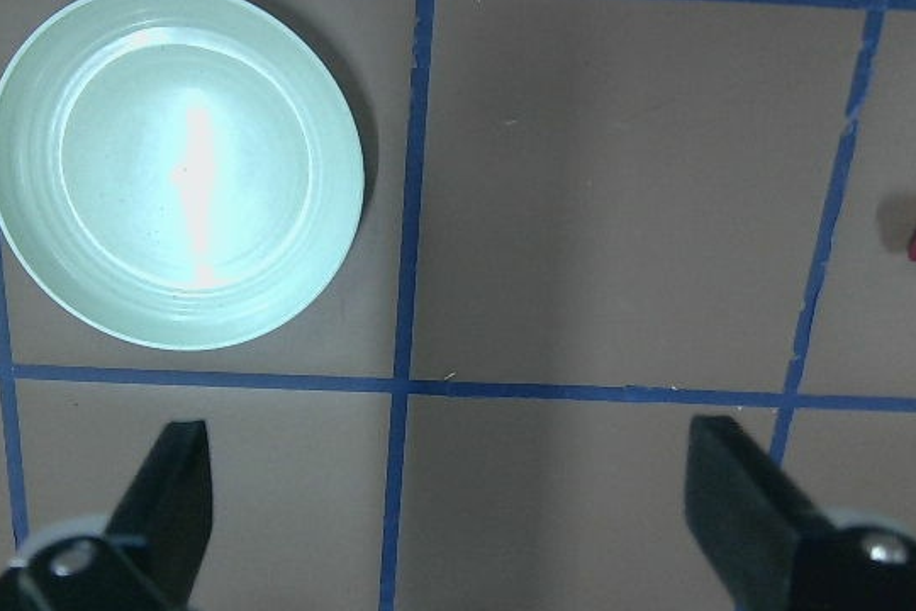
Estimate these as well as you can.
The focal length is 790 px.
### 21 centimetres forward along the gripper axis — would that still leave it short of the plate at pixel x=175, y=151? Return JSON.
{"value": true}

